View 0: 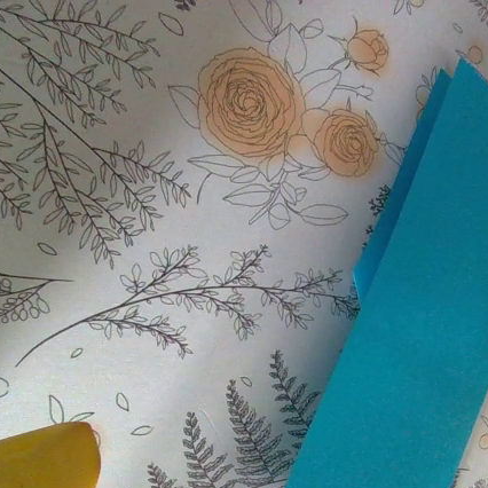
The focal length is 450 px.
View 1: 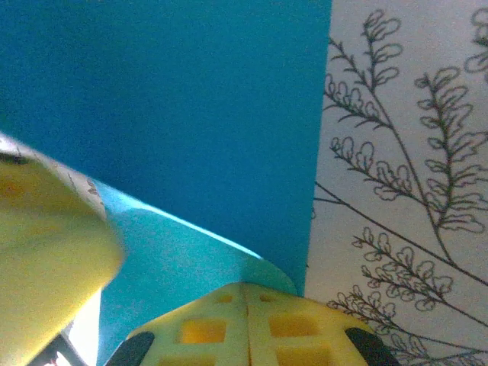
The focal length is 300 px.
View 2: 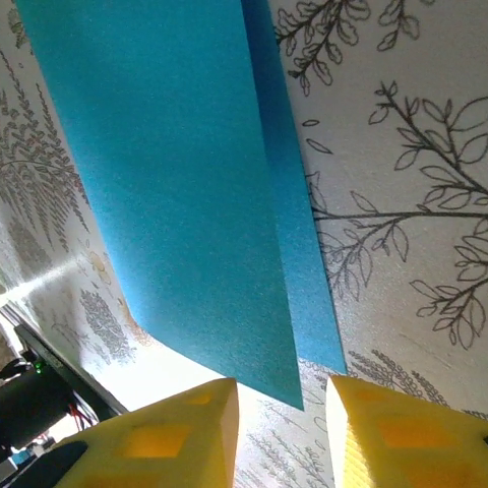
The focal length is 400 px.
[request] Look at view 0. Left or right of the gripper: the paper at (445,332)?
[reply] Right
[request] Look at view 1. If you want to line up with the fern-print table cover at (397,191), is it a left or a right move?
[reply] Right
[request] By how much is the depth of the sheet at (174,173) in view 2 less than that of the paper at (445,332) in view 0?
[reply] 8.4 cm
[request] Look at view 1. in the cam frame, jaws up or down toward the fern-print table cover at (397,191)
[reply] Up
